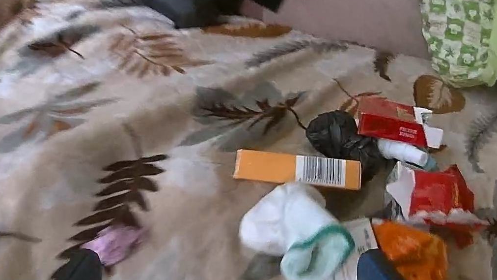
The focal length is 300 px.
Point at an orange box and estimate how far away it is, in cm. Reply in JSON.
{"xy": [295, 171], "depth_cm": 23.4}
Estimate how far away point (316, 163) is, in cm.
23.7
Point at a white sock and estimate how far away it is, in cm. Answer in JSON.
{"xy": [290, 230], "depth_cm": 18.2}
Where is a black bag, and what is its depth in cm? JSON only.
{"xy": [340, 136], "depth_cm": 28.1}
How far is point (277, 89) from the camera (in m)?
0.377
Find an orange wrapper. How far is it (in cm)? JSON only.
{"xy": [413, 254], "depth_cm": 18.2}
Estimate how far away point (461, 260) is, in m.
0.226
